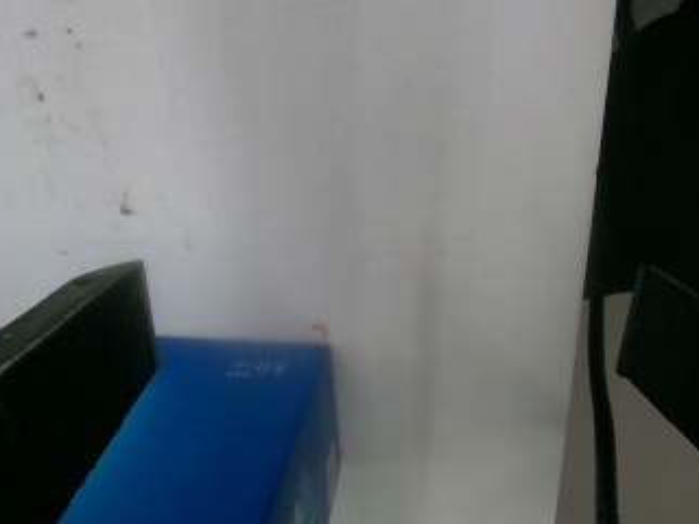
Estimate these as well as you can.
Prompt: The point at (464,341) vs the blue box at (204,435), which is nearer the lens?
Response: The blue box at (204,435).

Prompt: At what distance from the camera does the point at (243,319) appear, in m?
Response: 0.292 m.

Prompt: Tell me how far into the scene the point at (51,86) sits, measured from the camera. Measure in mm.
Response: 256 mm.

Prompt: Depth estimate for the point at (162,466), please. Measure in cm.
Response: 20.3 cm.

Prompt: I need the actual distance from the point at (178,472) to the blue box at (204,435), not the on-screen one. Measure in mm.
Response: 23 mm.

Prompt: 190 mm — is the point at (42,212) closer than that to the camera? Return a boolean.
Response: False

